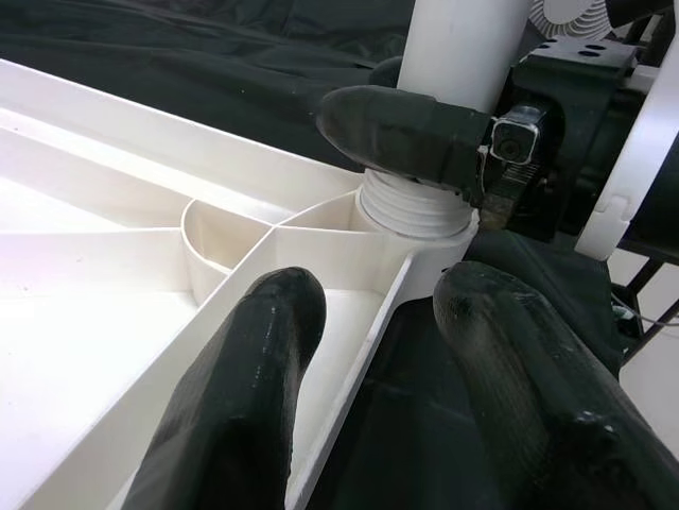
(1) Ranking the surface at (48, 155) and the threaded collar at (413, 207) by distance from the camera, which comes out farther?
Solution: the surface at (48, 155)
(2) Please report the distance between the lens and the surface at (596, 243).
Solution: 127 millimeters
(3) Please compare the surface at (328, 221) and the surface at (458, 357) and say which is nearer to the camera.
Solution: the surface at (458, 357)
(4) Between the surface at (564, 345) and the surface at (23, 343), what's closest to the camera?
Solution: the surface at (564, 345)
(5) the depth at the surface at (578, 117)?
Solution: 121 millimeters
